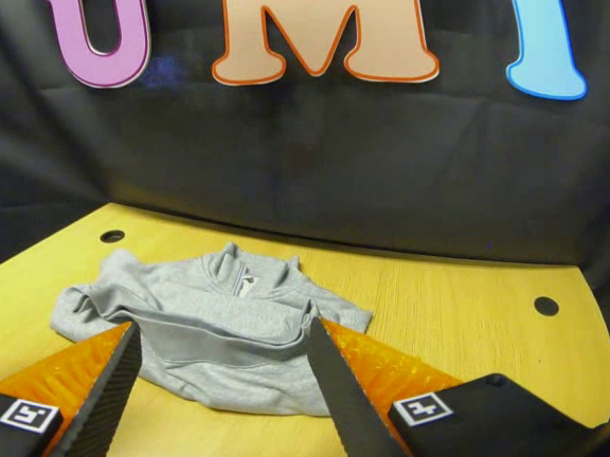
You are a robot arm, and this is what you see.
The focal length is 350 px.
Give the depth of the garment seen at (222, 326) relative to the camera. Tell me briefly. About 44.1 cm from the camera.
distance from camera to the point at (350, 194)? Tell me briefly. Maybe 60.9 cm.
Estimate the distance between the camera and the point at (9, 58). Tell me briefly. Looks like 49.8 cm.
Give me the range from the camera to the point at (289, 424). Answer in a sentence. It's roughly 32.8 cm from the lens.
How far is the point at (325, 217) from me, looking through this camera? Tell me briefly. Looks like 64.7 cm.
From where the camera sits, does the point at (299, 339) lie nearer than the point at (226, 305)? Yes.
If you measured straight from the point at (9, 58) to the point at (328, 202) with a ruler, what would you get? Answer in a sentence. It's about 87.8 cm.
